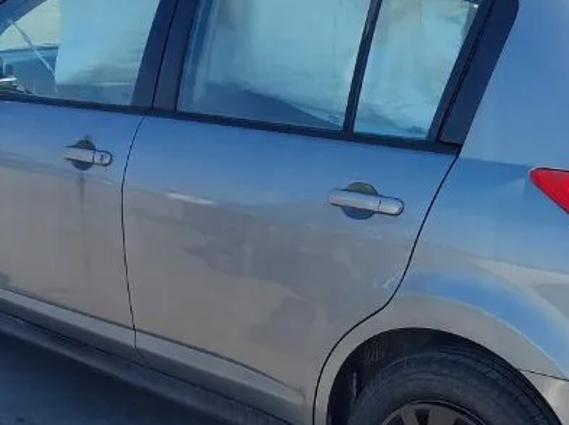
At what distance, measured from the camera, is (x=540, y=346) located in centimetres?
232

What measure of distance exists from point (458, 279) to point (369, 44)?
0.79 metres

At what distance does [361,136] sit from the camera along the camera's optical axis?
2.80 meters

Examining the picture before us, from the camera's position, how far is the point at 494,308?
240 cm

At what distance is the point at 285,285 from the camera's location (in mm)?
2899

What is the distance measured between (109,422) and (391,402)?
158cm

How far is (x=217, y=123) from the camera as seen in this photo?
3.17m

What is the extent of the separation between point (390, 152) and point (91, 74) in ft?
4.56

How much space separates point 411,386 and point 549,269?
550 mm

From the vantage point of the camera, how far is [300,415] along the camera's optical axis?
119 inches

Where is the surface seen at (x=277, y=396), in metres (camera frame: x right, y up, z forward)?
(-0.02, -0.58, 3.06)

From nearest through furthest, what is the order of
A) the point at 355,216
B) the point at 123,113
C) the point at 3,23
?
the point at 355,216 → the point at 123,113 → the point at 3,23

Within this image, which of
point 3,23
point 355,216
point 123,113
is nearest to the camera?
point 355,216

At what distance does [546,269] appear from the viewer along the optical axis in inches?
91.7

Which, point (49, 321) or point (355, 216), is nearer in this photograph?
point (355, 216)

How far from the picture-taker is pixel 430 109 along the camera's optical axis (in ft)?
8.77

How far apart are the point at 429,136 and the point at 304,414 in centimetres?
96

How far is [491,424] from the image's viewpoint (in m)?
2.47

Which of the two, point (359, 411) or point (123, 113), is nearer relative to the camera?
point (359, 411)

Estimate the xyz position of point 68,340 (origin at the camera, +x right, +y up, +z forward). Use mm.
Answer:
(-809, -489, 3802)

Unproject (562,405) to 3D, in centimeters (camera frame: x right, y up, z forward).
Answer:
(68, -47, 232)

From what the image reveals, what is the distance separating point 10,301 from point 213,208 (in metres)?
1.29

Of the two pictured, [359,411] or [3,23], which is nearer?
[359,411]
